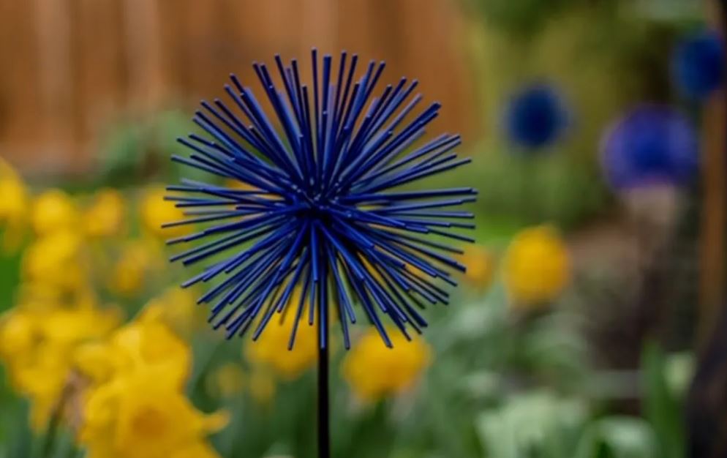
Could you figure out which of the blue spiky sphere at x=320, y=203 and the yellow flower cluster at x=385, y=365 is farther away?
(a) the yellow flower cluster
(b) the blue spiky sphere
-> (a)
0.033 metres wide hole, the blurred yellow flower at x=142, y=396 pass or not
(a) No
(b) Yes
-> (a)
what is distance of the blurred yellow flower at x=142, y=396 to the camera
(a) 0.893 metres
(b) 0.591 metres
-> (a)
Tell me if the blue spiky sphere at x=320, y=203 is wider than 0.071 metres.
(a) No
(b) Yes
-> (b)
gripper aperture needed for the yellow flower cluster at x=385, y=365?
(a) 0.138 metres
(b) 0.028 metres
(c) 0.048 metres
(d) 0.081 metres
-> (d)
